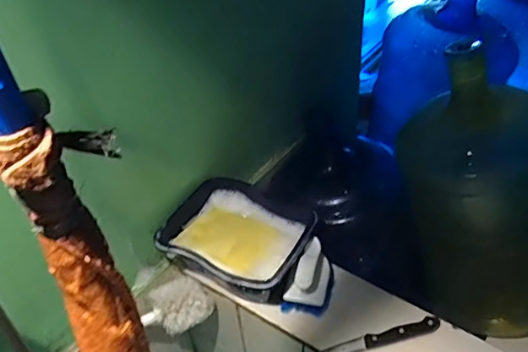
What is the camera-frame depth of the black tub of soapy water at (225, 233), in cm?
73.9
